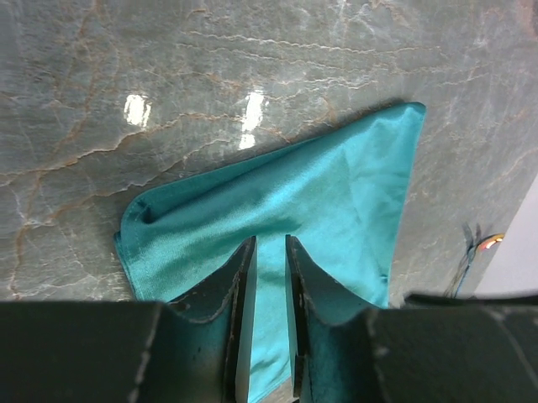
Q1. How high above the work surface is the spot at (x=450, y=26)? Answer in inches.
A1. It's 0 inches up.

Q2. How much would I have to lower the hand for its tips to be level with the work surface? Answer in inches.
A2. The drop is 2 inches.

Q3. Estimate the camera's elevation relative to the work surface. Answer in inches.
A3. The camera is at 6 inches.

